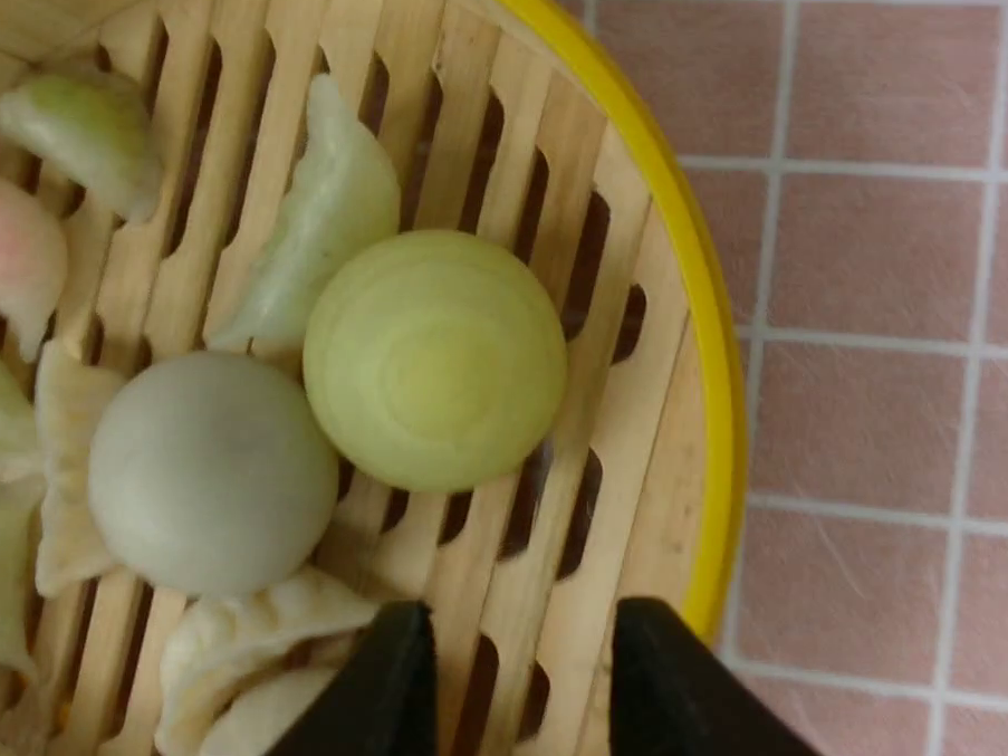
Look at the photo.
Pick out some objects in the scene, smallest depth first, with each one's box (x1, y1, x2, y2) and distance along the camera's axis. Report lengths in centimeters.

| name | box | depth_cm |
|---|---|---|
| white round bun | [88, 352, 338, 597] | 20.6 |
| white dumpling | [35, 339, 126, 597] | 24.5 |

